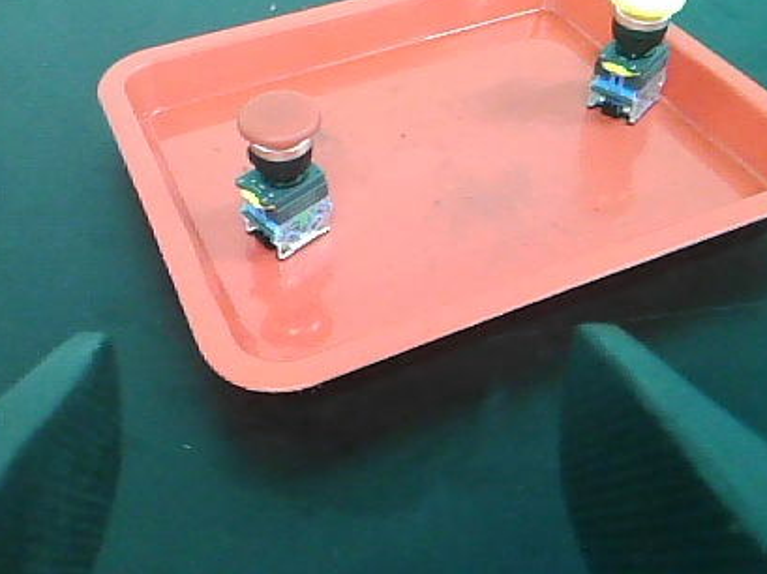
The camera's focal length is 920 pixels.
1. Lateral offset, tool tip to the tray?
Something like 0.080 metres to the right.
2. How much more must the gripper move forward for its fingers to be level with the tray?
Still 0.344 metres.
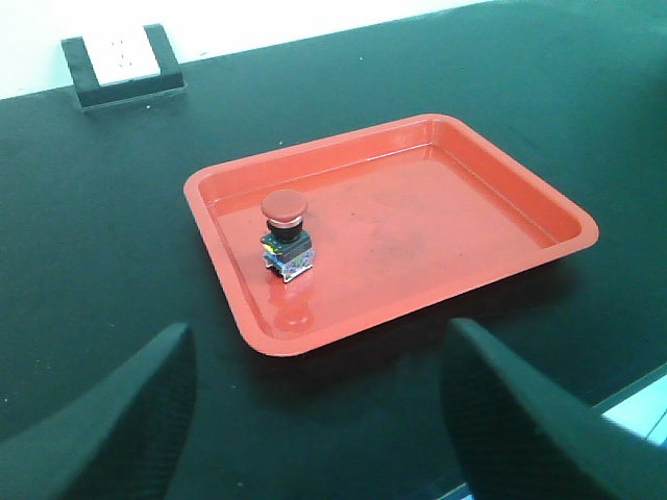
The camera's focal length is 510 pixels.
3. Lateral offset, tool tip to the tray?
Something like 0.107 metres to the right.
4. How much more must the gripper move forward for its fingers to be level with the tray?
Still 0.388 metres.
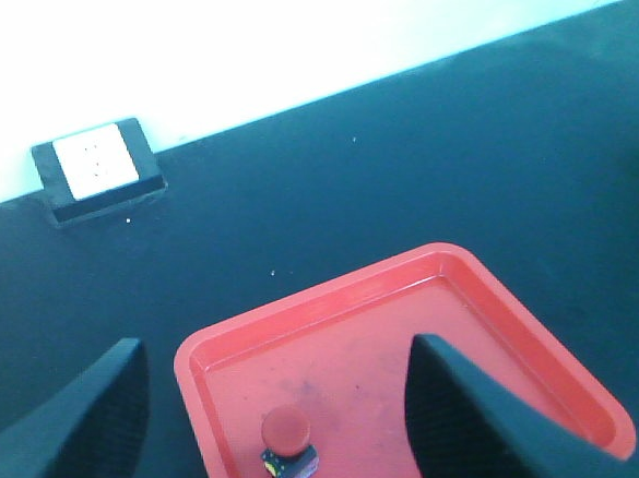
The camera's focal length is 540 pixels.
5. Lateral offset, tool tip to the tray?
Something like 0.049 metres to the right.
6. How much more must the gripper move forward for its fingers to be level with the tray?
Still 0.354 metres.
